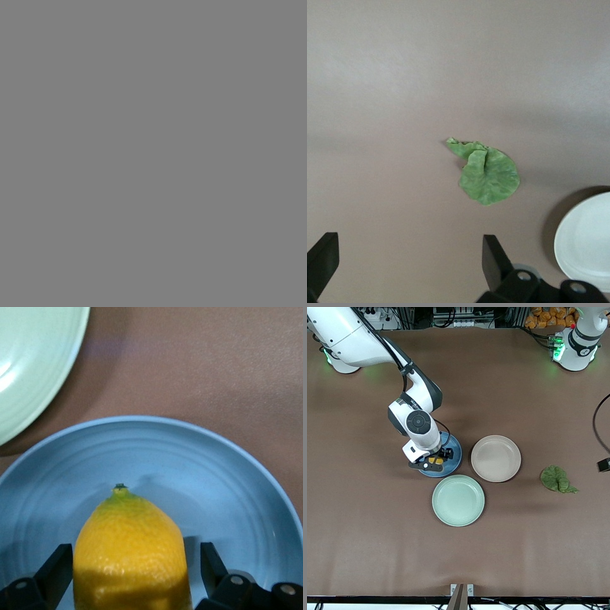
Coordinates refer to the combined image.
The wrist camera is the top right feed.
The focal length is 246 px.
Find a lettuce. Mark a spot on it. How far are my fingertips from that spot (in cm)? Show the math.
Where the fingertips would meet: pixel (410, 246), depth ≈ 16.4 cm
Lettuce: pixel (487, 174), depth ≈ 44.1 cm
Forward = object depth - fingertip depth = 44.1 - 16.4 = 27.7 cm
Right of the fingertips ≈ 12.0 cm
Down from the fingertips ≈ -2.7 cm
Distance = √(forward² + right² + down²) = √(27.7² + 12.0² + (-2.7)²) = 30.3 cm
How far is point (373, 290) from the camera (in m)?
0.546
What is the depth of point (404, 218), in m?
0.492
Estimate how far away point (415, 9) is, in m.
0.396
